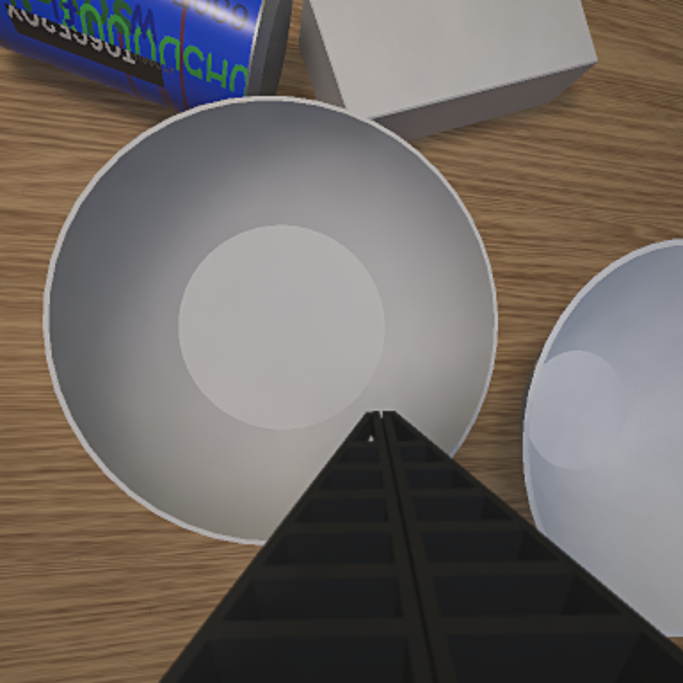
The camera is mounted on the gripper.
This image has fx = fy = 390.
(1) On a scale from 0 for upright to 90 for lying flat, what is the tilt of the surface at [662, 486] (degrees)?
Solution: around 36 degrees
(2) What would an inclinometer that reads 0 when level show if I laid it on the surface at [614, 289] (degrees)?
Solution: around 55 degrees
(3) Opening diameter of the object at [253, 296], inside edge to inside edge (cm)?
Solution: around 15.6 centimeters
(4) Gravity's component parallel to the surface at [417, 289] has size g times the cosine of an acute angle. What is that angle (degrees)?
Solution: around 30 degrees
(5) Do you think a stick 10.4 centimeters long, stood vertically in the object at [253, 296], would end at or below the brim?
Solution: nope
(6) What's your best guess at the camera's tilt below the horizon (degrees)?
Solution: around 79 degrees
